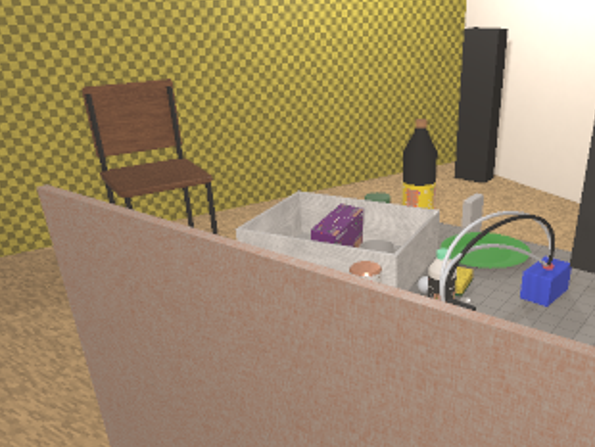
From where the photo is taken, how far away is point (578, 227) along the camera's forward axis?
47.62 inches

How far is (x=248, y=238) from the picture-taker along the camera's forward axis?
143.9cm

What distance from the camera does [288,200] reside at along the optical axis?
64.37 inches

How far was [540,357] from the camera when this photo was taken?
1.990 feet

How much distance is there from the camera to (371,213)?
62.64 inches

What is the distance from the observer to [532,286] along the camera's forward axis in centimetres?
126.5

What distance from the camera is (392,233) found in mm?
1578

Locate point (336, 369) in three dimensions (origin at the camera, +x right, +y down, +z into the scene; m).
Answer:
(0.055, 0.201, 0.820)

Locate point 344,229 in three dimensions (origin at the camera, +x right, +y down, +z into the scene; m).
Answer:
(0.109, 0.015, 1.379)

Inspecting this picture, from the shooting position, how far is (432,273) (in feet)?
4.079

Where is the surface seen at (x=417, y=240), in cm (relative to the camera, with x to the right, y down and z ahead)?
(27.5, 3.9, 137.2)

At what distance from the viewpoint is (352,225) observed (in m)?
1.417
